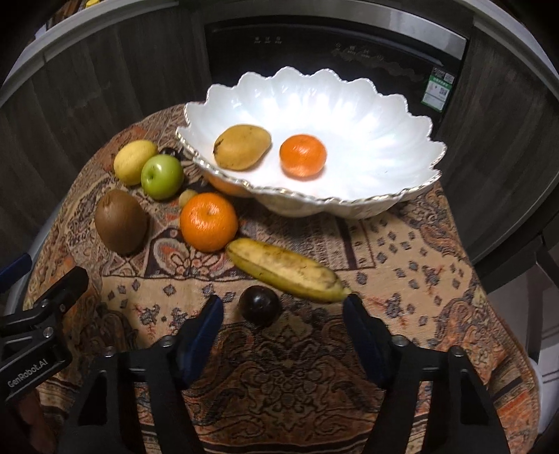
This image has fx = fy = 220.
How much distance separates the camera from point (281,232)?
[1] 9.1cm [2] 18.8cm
2
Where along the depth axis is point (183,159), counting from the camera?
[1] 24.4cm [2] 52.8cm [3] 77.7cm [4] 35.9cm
1
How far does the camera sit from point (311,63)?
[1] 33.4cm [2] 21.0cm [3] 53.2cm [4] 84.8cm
1
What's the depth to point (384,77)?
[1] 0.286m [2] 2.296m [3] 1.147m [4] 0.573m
1
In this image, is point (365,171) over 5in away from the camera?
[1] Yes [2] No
1
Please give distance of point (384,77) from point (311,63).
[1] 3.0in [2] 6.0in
2
